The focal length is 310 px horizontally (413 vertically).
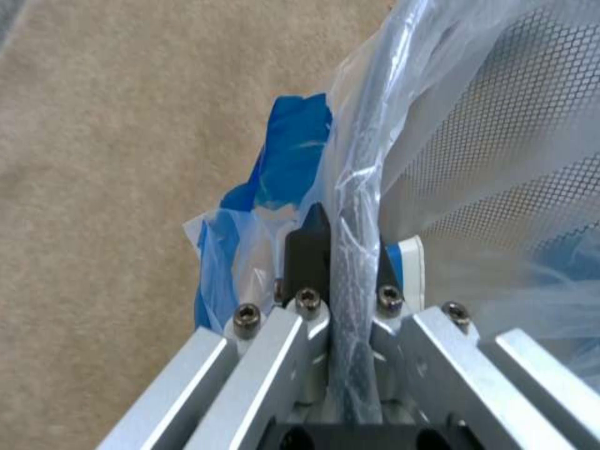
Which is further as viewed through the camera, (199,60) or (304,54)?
(304,54)

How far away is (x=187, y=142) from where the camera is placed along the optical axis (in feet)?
1.515

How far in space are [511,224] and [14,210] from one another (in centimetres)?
52.3

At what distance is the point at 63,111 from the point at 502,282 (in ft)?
1.791

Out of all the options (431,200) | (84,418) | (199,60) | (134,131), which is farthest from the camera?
(199,60)

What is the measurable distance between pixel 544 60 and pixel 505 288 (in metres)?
0.125

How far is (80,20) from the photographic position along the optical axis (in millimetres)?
475

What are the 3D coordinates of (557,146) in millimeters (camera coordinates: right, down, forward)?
(150, -35, 176)

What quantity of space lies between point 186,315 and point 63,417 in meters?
0.145

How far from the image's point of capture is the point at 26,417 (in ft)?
1.031

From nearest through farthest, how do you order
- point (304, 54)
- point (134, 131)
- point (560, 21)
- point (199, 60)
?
1. point (560, 21)
2. point (134, 131)
3. point (199, 60)
4. point (304, 54)

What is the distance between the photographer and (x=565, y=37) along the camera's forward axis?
0.495 feet

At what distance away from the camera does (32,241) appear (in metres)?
0.363

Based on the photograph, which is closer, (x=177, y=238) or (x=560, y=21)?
(x=560, y=21)

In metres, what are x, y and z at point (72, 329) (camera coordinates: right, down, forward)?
(-0.264, 0.090, 0.348)

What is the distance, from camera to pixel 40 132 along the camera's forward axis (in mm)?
405

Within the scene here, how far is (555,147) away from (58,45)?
605mm

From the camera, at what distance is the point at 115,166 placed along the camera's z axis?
0.420 metres

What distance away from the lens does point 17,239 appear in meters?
0.360

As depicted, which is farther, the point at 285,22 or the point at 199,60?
the point at 285,22

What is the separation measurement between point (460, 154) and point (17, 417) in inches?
17.90

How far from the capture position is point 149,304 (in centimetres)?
37.9

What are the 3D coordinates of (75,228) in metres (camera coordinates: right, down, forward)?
(-0.284, 0.002, 0.382)
